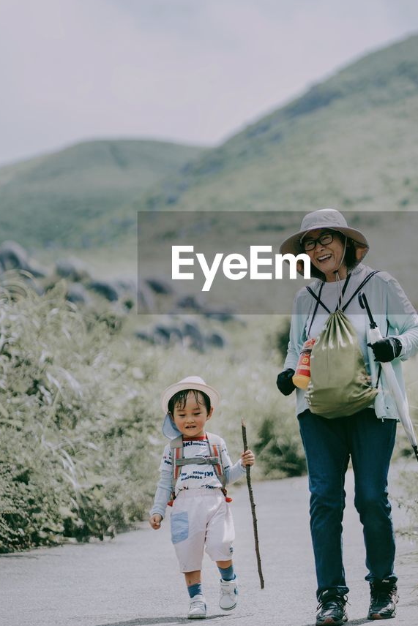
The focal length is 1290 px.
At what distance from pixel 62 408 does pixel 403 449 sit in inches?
333

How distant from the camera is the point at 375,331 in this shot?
6.46 metres

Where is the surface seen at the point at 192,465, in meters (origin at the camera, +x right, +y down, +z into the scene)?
(-0.09, 0.81, 6.89)

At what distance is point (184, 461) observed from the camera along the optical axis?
6895 millimetres

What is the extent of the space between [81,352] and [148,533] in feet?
6.84

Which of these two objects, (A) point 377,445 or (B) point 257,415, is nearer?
(A) point 377,445

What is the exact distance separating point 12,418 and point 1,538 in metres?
0.98

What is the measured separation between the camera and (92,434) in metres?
11.7

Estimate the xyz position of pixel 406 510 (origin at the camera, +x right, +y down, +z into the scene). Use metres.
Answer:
(1.27, 1.27, 8.35)

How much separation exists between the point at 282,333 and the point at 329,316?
20.7 meters

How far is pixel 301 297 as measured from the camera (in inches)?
265

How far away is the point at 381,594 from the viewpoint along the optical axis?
6.43m

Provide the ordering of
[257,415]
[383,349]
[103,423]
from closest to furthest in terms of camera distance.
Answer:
[383,349] < [103,423] < [257,415]

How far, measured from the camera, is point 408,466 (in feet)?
50.7

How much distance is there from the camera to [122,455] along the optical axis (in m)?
12.1

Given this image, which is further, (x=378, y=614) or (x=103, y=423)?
(x=103, y=423)

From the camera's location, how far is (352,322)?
655 cm

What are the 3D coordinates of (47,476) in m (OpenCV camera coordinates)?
(-1.24, 1.26, 10.02)

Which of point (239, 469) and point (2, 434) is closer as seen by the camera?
point (239, 469)

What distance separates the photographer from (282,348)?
26433mm

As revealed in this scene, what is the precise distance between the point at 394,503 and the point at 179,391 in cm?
619

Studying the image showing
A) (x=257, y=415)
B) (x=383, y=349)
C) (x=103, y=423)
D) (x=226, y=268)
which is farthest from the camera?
(x=257, y=415)

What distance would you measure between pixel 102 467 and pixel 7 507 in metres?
2.30
